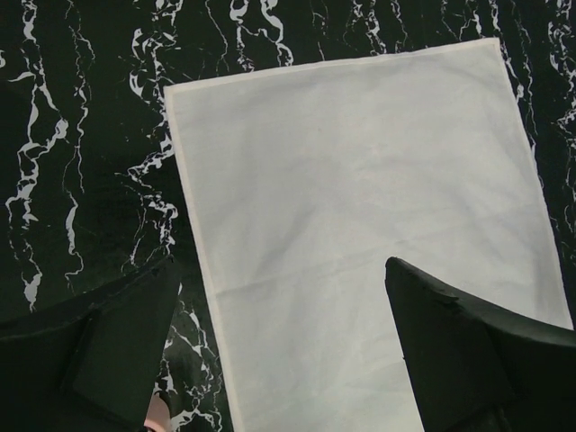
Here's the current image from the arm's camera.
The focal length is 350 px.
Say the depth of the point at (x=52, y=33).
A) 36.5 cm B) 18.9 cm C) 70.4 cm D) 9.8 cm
A) 36.5 cm

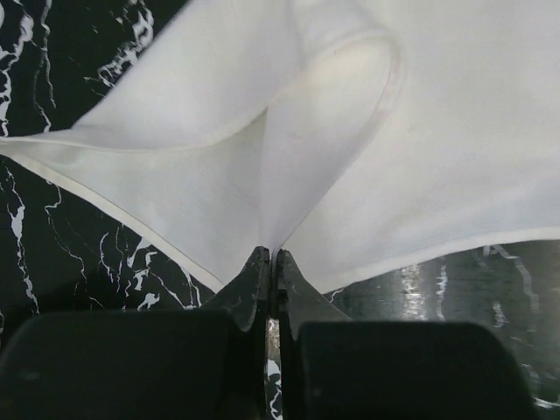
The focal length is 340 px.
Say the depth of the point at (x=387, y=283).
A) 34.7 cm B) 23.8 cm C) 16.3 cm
B) 23.8 cm

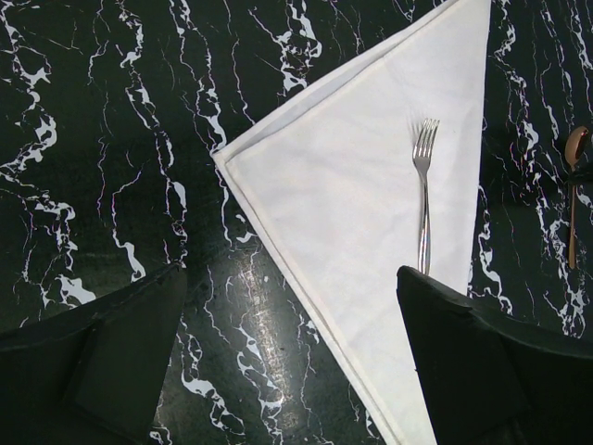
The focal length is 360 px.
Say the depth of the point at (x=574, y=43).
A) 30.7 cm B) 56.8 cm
B) 56.8 cm

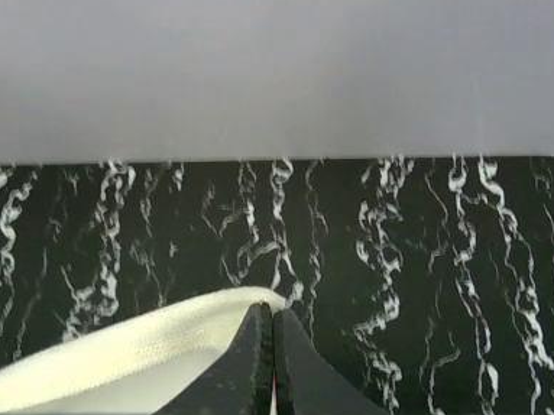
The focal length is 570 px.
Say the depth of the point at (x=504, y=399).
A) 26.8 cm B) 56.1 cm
B) 56.1 cm

